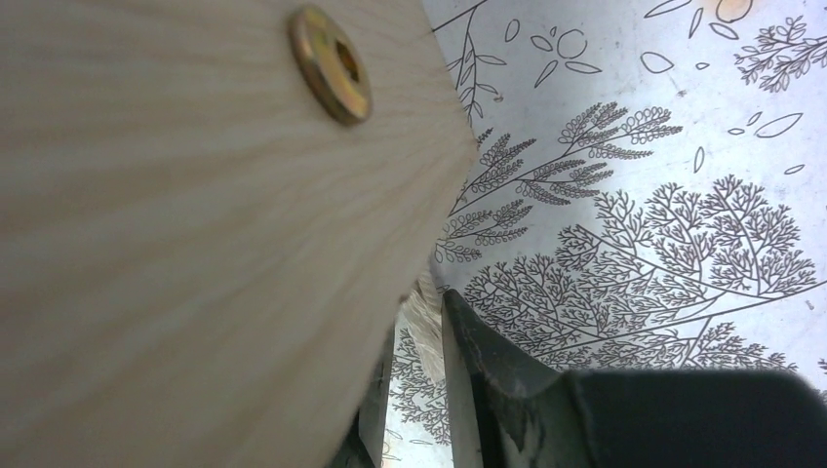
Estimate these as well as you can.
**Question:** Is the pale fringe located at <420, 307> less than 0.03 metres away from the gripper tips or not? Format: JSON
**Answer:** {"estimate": true}

